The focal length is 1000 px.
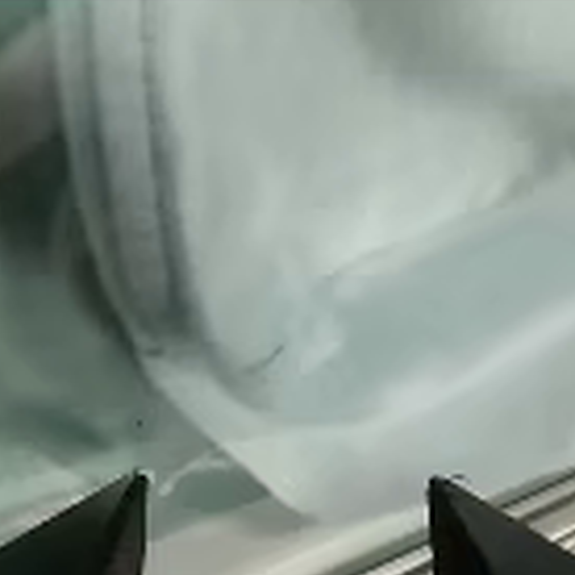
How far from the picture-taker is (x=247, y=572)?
23.1 centimetres

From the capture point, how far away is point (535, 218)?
192 mm

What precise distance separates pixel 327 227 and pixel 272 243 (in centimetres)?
1.1

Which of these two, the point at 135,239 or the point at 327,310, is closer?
the point at 135,239

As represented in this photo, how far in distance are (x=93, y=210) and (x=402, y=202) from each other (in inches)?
2.22

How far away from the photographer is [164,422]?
0.560ft

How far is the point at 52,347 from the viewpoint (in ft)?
0.472

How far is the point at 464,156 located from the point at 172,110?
61 millimetres

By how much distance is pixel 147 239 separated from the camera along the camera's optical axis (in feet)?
0.452

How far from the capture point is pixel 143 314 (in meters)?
0.149

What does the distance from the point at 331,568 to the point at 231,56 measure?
0.166 metres

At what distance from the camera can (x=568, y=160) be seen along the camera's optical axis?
0.187m

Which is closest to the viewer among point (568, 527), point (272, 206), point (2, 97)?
point (2, 97)

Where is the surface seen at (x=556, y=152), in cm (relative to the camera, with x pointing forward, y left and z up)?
(18.3, -4.9, 2.5)

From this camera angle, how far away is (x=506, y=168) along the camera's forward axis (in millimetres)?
178

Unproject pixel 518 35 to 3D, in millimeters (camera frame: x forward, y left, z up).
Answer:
(156, -35, 39)

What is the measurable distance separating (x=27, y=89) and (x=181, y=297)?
0.042m

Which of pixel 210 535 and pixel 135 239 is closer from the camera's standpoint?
pixel 135 239

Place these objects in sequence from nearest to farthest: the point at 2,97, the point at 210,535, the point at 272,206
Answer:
the point at 2,97, the point at 272,206, the point at 210,535

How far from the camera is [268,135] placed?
0.139 m

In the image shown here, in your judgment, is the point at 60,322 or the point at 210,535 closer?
the point at 60,322

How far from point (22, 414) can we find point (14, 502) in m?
0.021

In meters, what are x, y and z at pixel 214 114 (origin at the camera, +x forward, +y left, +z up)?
(0.130, 0.009, 0.022)
